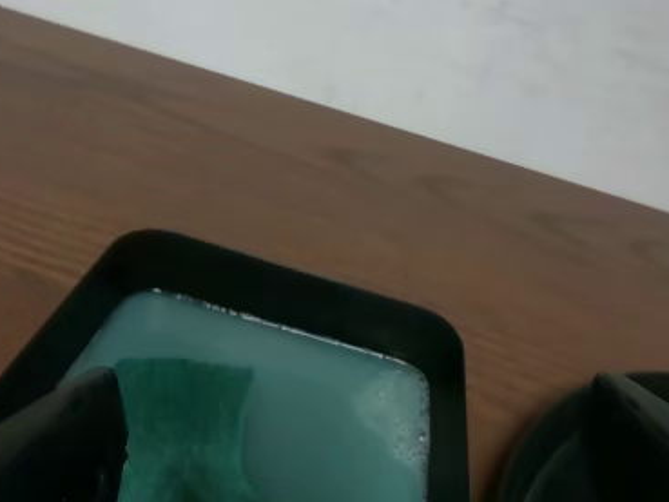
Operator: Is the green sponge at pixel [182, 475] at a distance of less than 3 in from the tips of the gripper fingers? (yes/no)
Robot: no
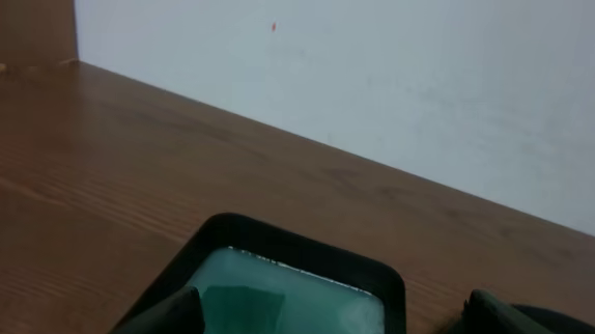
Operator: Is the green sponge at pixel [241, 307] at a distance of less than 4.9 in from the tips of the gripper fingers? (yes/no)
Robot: no
